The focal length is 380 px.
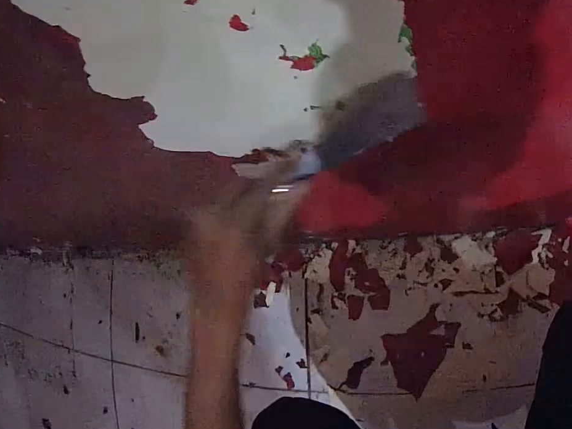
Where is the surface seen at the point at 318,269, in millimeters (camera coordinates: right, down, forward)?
(64, 112, 775)

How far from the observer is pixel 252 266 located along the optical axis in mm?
296

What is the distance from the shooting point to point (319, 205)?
78.1 centimetres

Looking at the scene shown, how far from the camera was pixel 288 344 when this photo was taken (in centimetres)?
76.3

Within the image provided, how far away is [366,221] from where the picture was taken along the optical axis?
0.748 meters

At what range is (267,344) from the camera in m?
0.781

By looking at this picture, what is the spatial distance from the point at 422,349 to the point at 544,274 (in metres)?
0.281

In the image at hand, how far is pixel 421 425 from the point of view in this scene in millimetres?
621

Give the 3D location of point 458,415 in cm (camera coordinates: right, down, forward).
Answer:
(30.2, 38.9, 59.5)

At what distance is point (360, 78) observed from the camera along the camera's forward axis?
0.836ft

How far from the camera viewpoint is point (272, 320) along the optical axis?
2.593ft

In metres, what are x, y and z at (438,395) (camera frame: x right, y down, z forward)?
(0.271, 0.351, 0.624)

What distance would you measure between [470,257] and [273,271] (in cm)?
40.6

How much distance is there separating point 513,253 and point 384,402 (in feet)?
1.283

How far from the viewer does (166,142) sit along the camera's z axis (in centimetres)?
36.6
